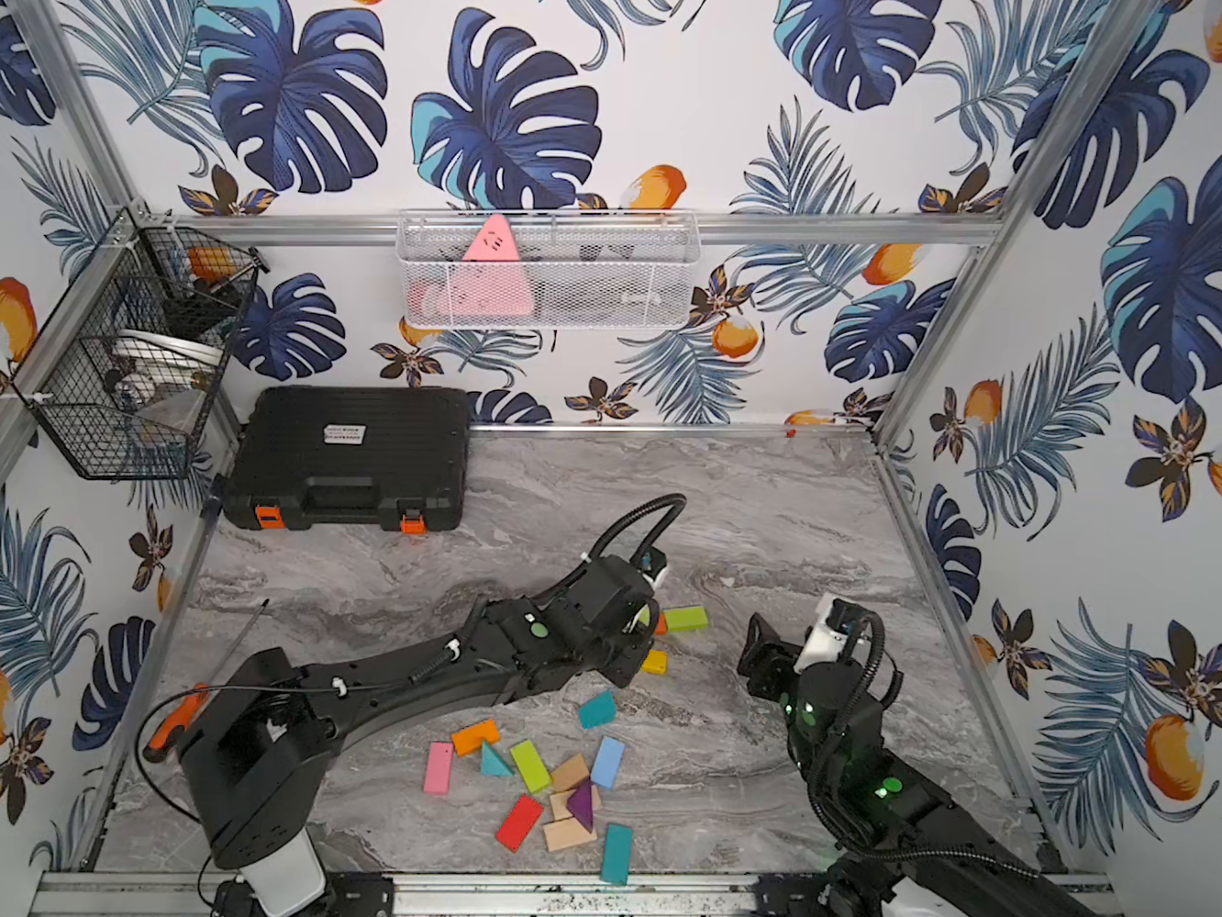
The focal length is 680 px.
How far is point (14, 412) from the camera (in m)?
0.705
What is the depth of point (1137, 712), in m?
0.747
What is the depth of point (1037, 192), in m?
0.897
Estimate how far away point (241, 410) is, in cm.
124.8
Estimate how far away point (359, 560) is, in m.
1.073
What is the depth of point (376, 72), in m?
0.810
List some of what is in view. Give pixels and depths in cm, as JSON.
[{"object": "lime green block", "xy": [537, 777], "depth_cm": 84.9}, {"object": "red block", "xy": [514, 831], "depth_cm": 82.2}, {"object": "purple triangle block", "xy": [581, 801], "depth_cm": 80.8}, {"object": "pink triangle sign", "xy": [495, 241], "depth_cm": 90.1}, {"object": "black tool case", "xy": [321, 458], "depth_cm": 112.1}, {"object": "teal block near rail", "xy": [616, 857], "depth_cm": 80.1}]
